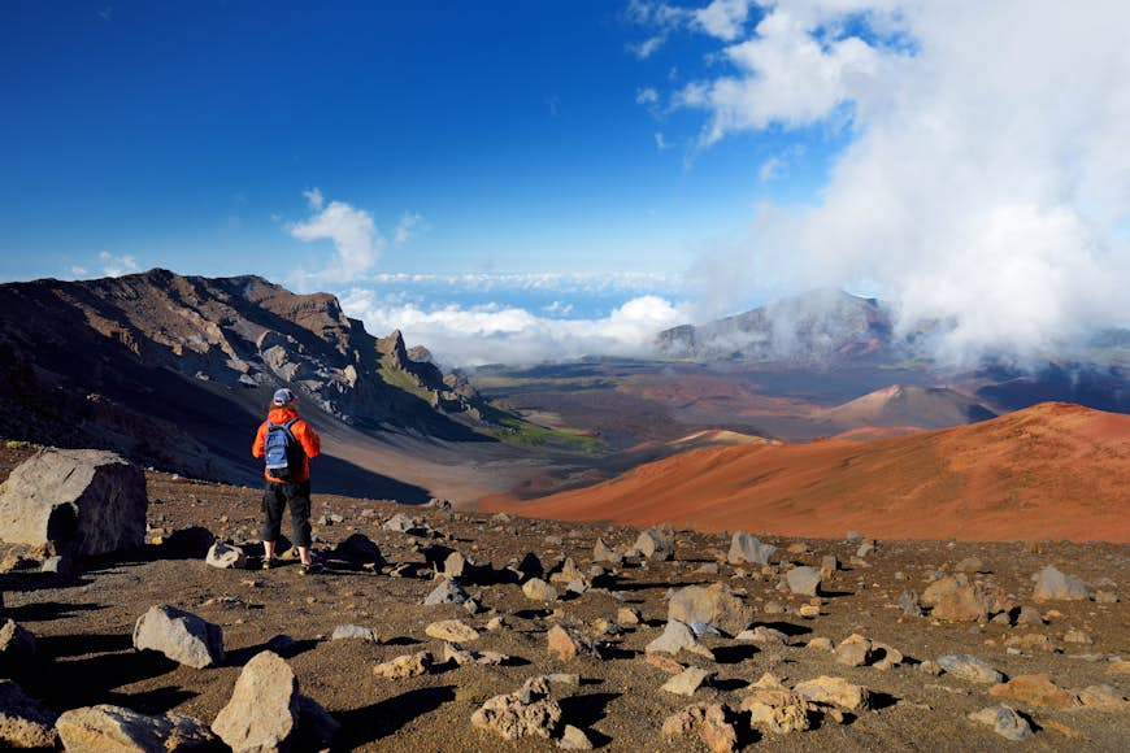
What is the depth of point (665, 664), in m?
5.62
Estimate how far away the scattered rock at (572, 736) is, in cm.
402.3
